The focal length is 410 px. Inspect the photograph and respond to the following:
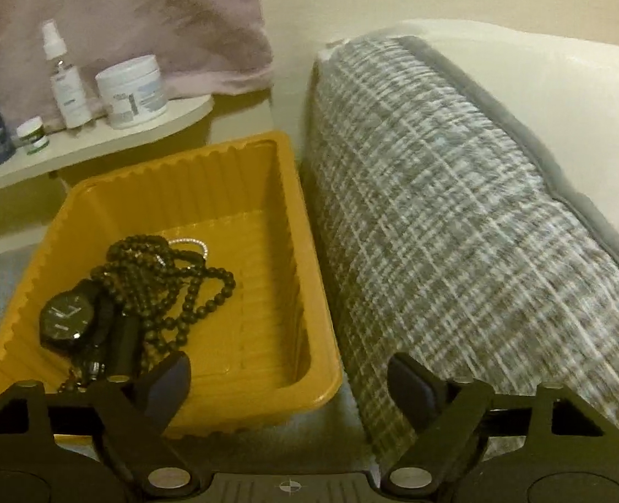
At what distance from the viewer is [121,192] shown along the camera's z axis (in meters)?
0.35

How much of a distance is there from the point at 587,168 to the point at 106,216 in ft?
1.50

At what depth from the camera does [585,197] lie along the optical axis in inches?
6.37

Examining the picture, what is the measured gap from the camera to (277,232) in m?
0.33

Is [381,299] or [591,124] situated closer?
[381,299]

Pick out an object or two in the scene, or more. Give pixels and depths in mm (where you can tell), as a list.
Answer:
- thin silver bracelet (194, 241)
- black wristwatch (68, 318): 236 mm
- dark bead necklace (175, 276)
- grey woven cushion (483, 232): 174 mm
- yellow ribbed tray (269, 188)

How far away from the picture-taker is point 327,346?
0.17 meters

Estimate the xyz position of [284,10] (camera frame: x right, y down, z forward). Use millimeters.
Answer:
(-24, -264, 395)

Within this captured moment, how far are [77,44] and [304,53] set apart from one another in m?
0.25

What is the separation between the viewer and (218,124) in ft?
1.43

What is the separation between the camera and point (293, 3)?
1.285ft

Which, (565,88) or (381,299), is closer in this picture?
(381,299)

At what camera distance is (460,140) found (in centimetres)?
20.0

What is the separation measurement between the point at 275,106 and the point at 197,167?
16.0 centimetres

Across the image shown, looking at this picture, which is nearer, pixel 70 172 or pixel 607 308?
pixel 607 308

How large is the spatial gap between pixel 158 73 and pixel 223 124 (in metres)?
0.11

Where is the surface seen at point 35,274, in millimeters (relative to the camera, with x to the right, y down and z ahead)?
(-197, 16, 250)

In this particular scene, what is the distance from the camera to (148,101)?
0.34 metres
